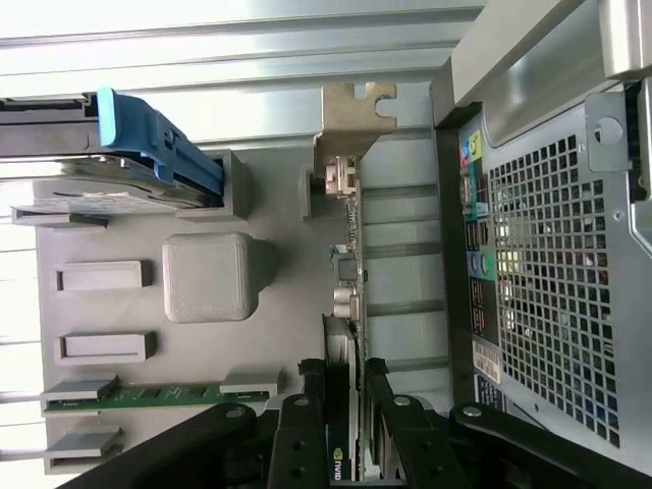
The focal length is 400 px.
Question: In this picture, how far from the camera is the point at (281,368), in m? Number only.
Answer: 0.269

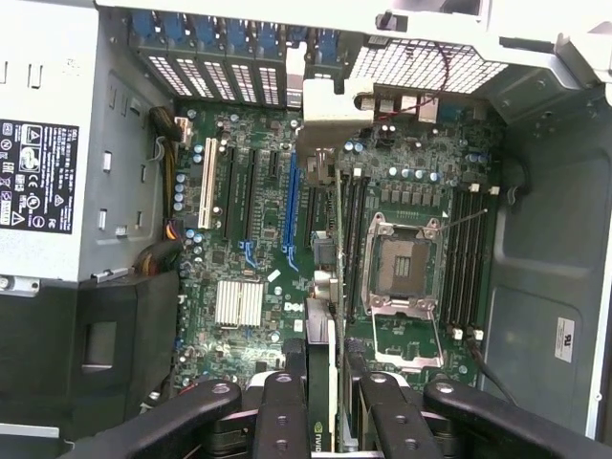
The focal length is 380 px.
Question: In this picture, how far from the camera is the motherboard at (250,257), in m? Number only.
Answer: 0.369

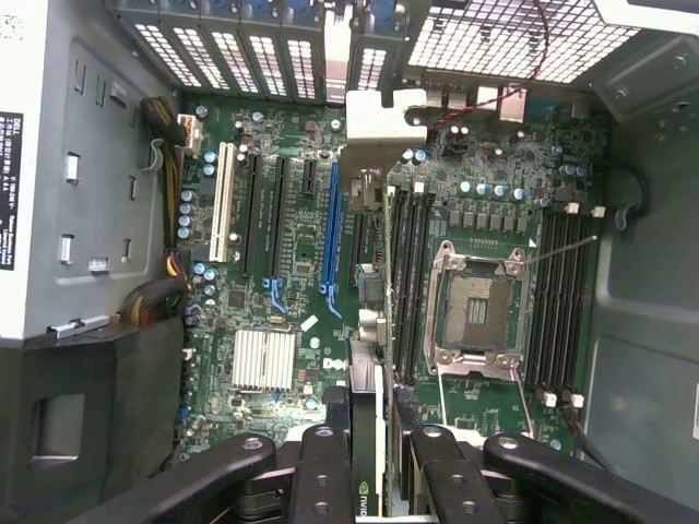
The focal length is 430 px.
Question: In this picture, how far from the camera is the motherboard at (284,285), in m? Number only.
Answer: 0.323

